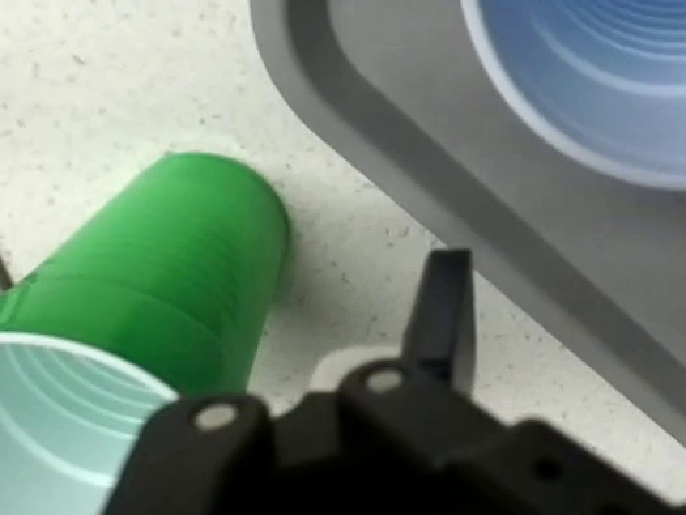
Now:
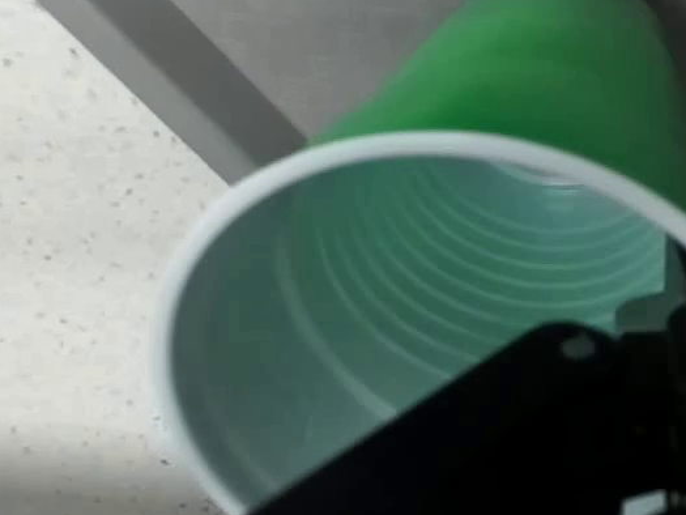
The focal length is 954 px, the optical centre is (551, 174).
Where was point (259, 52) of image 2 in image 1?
[617, 280]
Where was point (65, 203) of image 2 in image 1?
hidden
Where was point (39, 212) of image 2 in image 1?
hidden
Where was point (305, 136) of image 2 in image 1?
[643, 331]
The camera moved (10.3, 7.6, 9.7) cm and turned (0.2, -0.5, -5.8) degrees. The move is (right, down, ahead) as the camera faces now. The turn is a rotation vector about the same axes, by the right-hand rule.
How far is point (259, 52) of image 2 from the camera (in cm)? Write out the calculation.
Match in image 1: (617, 280)
Lens distortion: small
With the camera's turn undone = (617, 280) rotated by (-0.2, 0.5, 5.8) degrees = (614, 290)
Shift in x = 614 - 259 = 355 px
Pixels from centre = 614 - 551 = 63 px
Depth = (focal length * move right - pixels from centre * move ahead) / shift = (954 * 10.3 - 63 * 9.7) / 355 = (9826.2 - 611.1) / 355 = 9215.1 / 355 = 26.0 cm
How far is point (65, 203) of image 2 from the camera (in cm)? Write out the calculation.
Match in image 1: hidden, so can't triangulate
Depth by eye ≈ 29.8 cm
